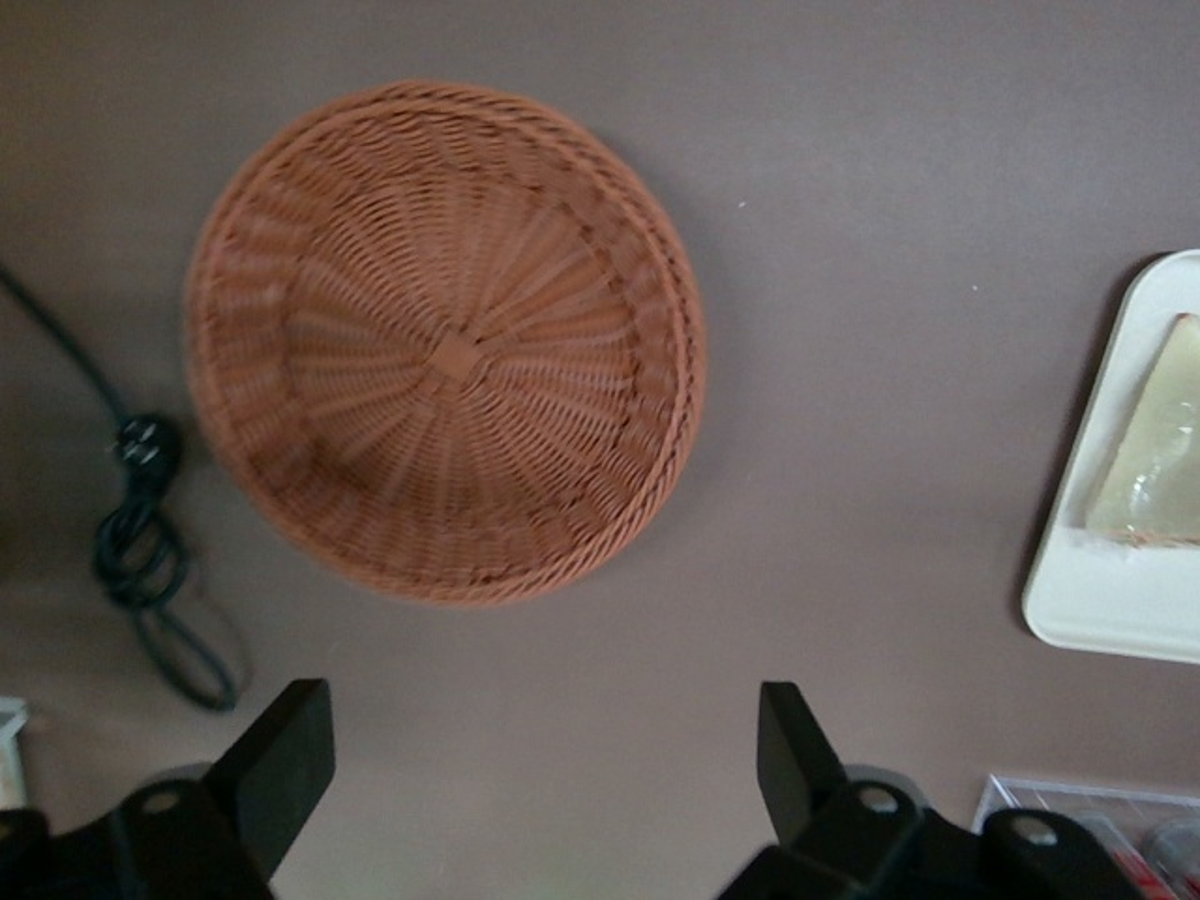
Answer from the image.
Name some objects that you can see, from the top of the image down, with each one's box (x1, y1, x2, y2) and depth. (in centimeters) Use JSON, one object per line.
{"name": "brown wicker basket", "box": [188, 82, 705, 604], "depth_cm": 44.4}
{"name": "white tray", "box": [1024, 249, 1200, 662], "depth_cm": 49.5}
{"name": "black power cord", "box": [0, 262, 238, 711], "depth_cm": 50.7}
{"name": "clear plastic container", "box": [973, 774, 1200, 900], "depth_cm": 54.4}

